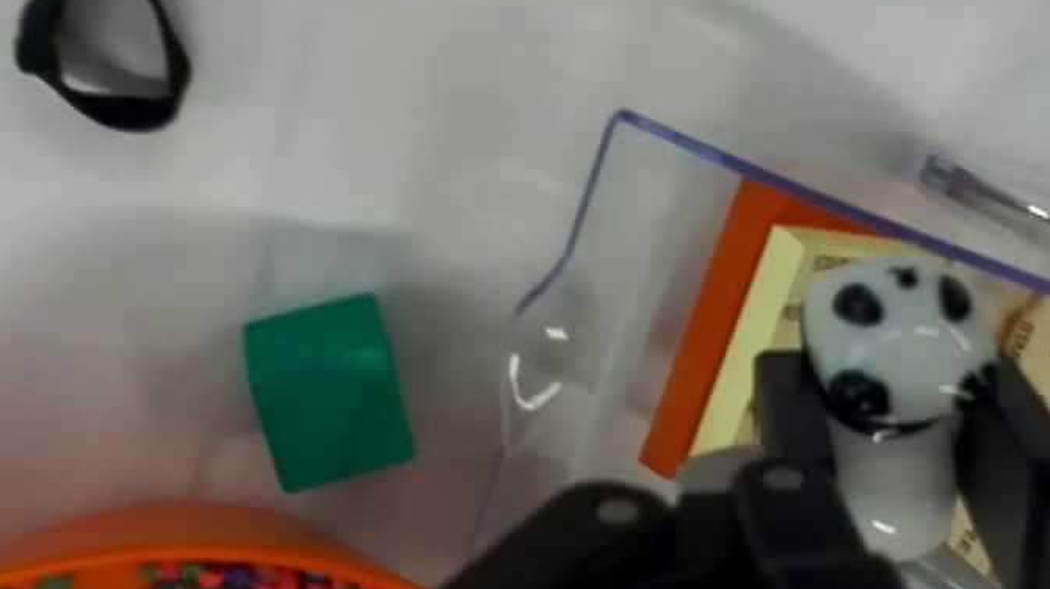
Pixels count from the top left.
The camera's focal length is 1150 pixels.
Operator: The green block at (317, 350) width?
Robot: 1.1 in
